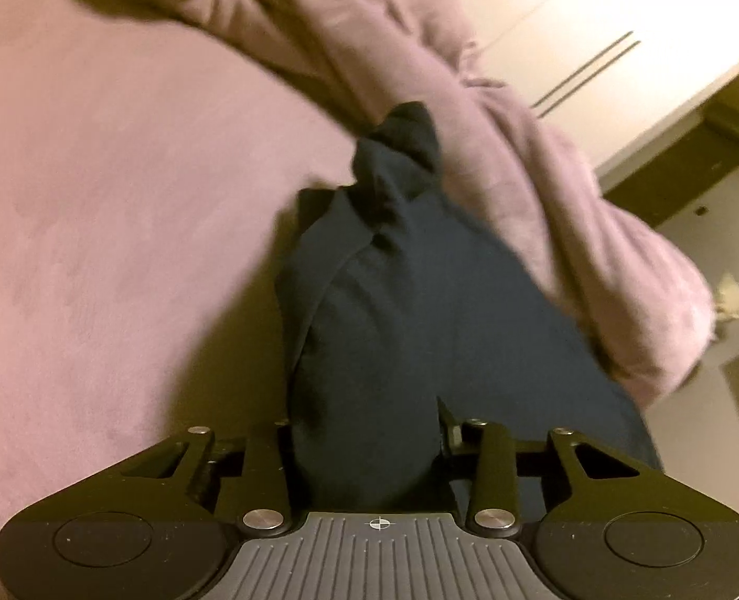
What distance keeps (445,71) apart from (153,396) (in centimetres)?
45.6

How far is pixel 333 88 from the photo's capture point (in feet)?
1.36

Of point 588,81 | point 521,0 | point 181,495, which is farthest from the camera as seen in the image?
point 588,81

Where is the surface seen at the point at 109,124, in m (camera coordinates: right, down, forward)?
(-0.181, -0.124, 0.210)

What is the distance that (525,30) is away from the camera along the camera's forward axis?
1.40 metres

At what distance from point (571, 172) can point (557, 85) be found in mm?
1480

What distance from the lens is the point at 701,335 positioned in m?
0.54

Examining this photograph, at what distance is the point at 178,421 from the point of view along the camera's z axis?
15.7cm

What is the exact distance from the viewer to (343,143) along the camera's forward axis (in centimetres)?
40.8

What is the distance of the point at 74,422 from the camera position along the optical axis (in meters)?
0.12

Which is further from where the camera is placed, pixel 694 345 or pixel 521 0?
pixel 521 0

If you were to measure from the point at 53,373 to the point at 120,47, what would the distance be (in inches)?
12.33

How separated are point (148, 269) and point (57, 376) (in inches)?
3.08

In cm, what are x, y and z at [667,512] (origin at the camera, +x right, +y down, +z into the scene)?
(5.5, 3.9, 4.9)

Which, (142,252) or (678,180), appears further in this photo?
(678,180)

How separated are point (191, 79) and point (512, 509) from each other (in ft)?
1.28

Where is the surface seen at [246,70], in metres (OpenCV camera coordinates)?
(-0.136, -0.254, 0.366)

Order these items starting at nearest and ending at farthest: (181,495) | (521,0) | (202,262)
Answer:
(181,495)
(202,262)
(521,0)

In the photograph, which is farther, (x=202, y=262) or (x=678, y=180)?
(x=678, y=180)

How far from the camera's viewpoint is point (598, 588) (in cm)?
3.8

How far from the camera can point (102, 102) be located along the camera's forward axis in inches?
8.41

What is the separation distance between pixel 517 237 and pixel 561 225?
72 millimetres

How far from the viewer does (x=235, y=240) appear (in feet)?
0.78
